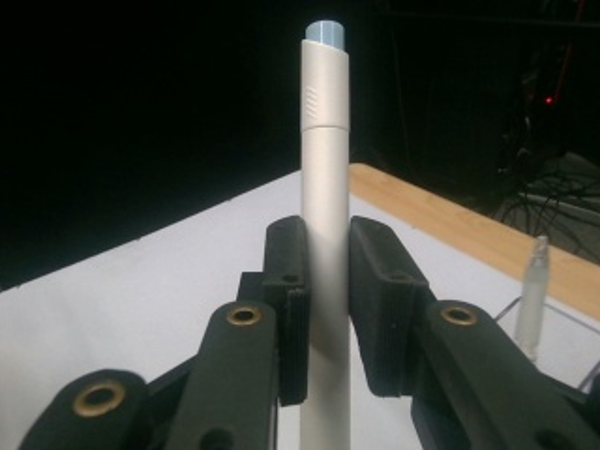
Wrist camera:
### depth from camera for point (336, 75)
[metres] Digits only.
0.091

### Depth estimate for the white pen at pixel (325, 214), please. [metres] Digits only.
0.088

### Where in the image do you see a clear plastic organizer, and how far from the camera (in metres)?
No clear plastic organizer in view.

